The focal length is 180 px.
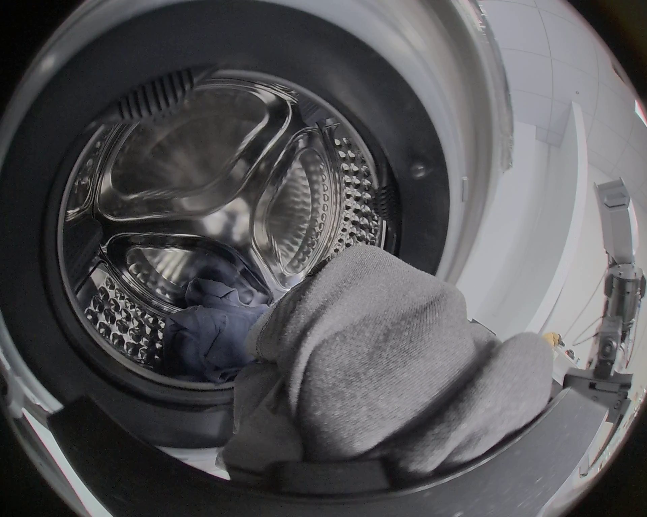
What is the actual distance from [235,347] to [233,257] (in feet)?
0.584

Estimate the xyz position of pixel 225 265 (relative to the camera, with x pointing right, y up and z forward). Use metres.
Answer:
(-0.201, -0.015, 0.334)

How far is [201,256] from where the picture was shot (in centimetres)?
29.9

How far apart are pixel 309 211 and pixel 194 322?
0.326 m

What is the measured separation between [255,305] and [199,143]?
0.348 meters

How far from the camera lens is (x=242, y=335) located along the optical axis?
24.0cm

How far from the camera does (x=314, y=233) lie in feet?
1.438

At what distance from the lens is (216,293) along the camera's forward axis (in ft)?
1.017

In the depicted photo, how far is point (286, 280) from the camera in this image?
440 millimetres

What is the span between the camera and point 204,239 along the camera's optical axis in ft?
0.916

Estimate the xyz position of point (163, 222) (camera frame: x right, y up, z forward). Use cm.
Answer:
(-26.8, 6.0, 22.6)

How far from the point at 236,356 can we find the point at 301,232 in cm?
29.4

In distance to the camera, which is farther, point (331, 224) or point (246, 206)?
point (331, 224)

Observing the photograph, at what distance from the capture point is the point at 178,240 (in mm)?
256

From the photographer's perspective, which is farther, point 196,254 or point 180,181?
point 196,254

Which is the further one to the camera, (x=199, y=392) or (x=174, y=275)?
(x=174, y=275)

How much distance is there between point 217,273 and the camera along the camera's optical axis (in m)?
0.336

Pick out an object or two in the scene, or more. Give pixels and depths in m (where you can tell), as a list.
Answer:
- dark blue garment [210,330]: 0.208 m
- steel drum [201,161]: 0.221 m
- grey garment [376,349]
